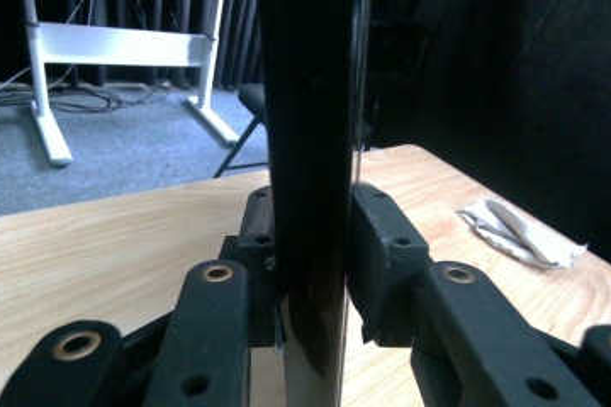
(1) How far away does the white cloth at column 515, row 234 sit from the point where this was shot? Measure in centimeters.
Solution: 48.4 cm.
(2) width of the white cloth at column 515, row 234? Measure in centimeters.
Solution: 4.6 cm.
